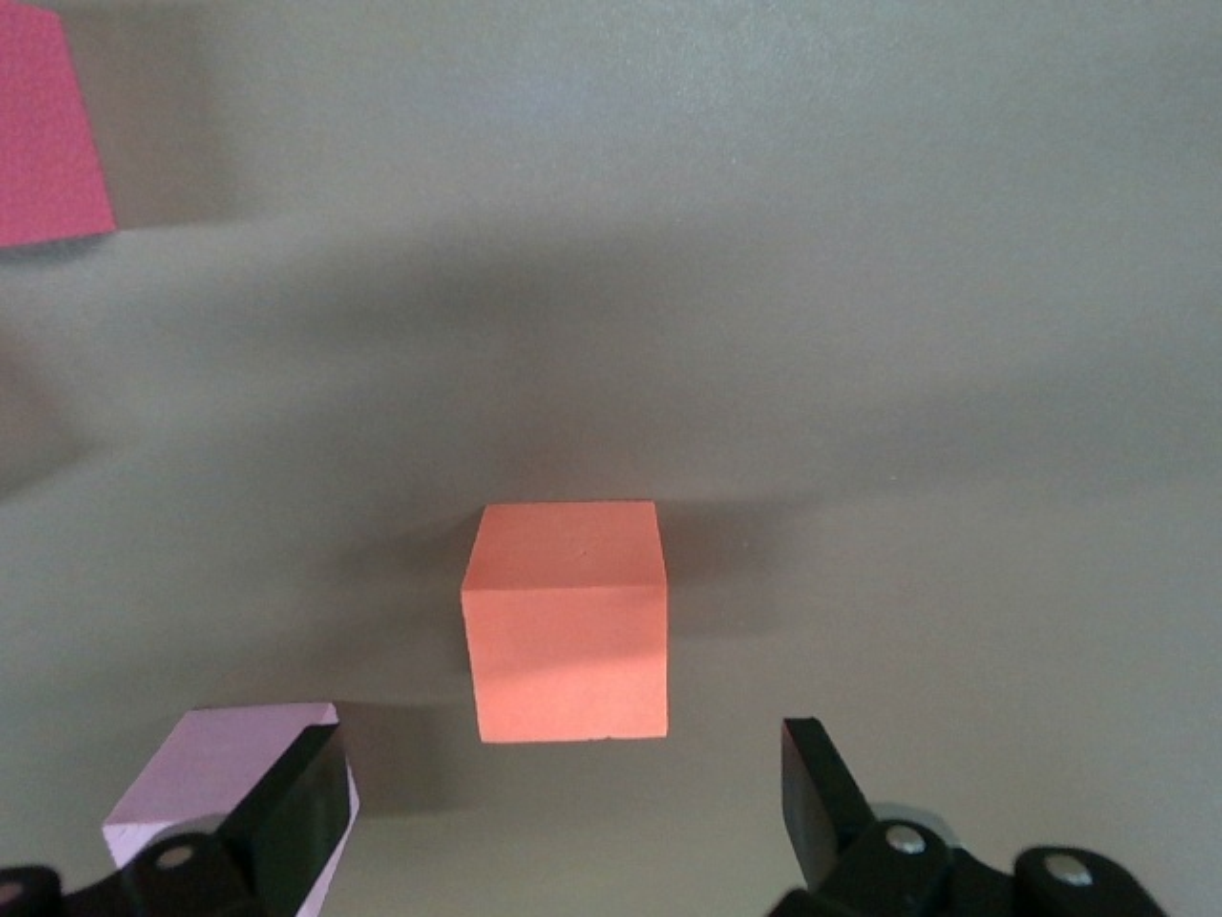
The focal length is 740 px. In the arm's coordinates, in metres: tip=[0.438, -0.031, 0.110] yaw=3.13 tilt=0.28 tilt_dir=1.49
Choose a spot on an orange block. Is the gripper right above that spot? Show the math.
Orange block: at (566, 577)
Spot straight below the gripper: (582, 565)
Gap right in the picture: about -0.004 m
Gap up in the picture: about -0.001 m
Picture right, in the arm's axes = (cos(yaw), sin(yaw)) = (cos(3.13), sin(3.13)) = (-1.000, 0.012)
Picture up, in the arm's axes = (-sin(yaw), cos(yaw)) = (-0.012, -1.000)
Move = gap right * picture right + gap up * picture up = -0.004 * (-1.000, 0.012) + (-0.001) * (-0.012, -1.000) = (0.004, 0.001) m
Target = tip + move = (0.438, -0.031) + (0.004, 0.001) = (0.442, -0.030) m
Distance to move = sqrt(0.004^2 + 0.001^2) = 0.004 m
Lined up (within 0.02 m)? 0.004 < 0.02, so yes
